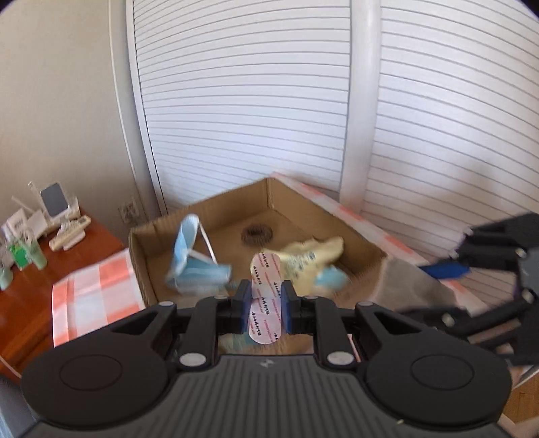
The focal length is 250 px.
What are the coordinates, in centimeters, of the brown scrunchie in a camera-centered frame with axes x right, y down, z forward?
-1.4, 1.3, 37.8
